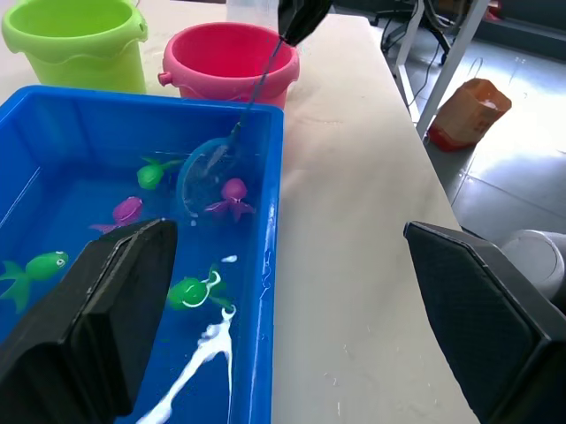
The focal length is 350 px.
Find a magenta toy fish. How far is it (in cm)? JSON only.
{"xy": [126, 212], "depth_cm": 23.5}
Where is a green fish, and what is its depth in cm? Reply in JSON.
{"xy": [44, 265], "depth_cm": 19.6}
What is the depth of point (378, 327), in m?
0.21
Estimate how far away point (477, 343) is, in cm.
6.6
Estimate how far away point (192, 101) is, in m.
0.24
